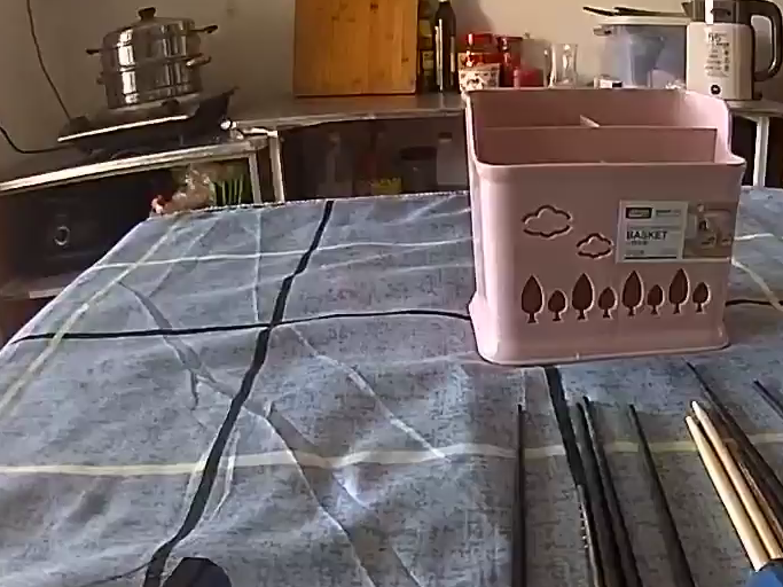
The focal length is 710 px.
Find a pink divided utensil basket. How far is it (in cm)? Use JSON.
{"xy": [601, 232], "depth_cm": 36.3}
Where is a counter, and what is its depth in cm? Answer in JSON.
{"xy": [365, 111], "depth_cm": 135.2}
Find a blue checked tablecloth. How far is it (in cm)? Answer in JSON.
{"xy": [319, 393], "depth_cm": 35.3}
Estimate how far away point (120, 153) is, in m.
1.264
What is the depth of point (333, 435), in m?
0.320
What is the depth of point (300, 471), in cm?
29.5
